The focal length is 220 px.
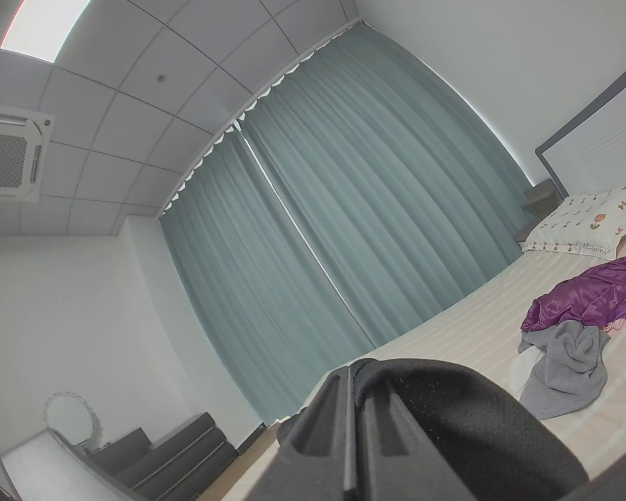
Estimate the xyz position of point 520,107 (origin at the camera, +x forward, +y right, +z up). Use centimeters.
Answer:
(78.4, 114.7, 84.9)

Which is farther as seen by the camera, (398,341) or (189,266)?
(189,266)

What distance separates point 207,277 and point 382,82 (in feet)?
8.30

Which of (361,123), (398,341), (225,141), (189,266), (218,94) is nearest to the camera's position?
(398,341)

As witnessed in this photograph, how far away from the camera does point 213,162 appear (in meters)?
2.29

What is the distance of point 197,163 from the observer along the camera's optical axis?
93.77 inches

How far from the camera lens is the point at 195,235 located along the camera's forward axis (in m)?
2.41

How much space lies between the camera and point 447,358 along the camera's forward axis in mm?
650

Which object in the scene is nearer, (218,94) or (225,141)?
(218,94)

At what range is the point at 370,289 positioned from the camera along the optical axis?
1612mm

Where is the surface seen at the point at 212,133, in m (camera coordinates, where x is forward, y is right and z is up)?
(2.181, -1.116, 1.249)

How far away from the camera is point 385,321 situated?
5.143 feet

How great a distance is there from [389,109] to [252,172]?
134.2cm

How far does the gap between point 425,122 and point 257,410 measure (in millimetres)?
3235

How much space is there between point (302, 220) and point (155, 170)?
1.79 metres

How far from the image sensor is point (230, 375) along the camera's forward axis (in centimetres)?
225.6

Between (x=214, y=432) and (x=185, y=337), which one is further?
(x=185, y=337)

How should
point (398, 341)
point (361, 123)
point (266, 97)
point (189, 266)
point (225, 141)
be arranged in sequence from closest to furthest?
1. point (398, 341)
2. point (361, 123)
3. point (266, 97)
4. point (225, 141)
5. point (189, 266)

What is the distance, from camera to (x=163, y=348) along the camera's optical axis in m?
2.01

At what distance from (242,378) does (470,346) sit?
7.652ft

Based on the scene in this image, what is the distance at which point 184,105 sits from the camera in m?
1.71

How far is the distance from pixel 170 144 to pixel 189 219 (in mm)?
855

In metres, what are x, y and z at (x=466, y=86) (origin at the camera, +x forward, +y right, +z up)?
(1.114, 1.039, 1.199)
